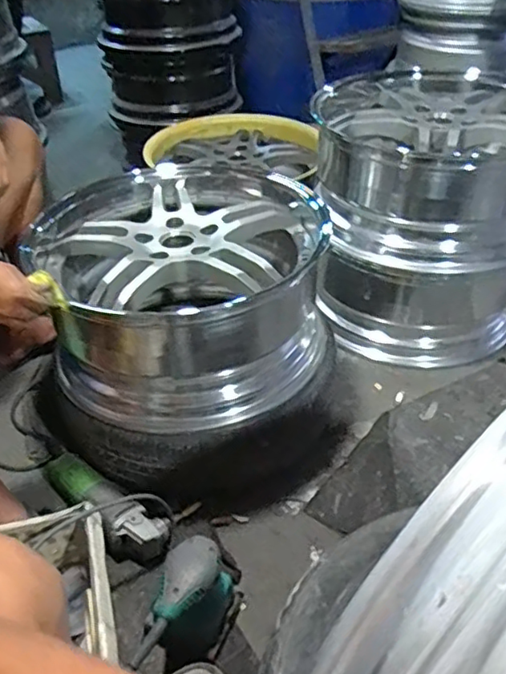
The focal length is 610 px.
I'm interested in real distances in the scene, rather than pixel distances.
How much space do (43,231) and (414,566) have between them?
35.06 inches

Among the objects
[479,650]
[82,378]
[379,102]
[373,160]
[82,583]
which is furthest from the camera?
[379,102]

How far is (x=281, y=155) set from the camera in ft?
5.569

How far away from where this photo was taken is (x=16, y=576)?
391 millimetres

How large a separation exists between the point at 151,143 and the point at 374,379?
0.994 metres

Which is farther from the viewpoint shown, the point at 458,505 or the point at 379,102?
the point at 379,102

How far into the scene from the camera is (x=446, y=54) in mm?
1590

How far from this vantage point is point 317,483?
1.034 meters

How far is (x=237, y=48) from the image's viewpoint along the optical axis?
2.234 metres

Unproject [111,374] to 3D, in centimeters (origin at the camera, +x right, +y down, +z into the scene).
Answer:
(-22.9, 6.1, 96.6)

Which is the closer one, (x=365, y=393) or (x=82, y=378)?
(x=82, y=378)

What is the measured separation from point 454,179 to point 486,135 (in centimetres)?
12.2

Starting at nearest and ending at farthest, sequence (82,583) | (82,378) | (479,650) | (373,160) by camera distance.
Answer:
(479,650)
(82,583)
(82,378)
(373,160)

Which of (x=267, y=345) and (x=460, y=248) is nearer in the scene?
(x=267, y=345)

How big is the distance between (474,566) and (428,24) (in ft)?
5.224

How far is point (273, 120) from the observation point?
1.864 meters

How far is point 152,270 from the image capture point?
89.8 cm

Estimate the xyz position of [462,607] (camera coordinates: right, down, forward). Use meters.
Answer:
(0.126, 0.164, 0.369)

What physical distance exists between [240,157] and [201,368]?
0.950m

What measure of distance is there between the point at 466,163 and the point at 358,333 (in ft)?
1.509

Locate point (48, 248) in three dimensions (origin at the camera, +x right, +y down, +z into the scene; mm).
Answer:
(-358, -154, 1046)

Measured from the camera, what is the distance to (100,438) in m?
0.970

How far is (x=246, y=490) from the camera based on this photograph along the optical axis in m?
1.027
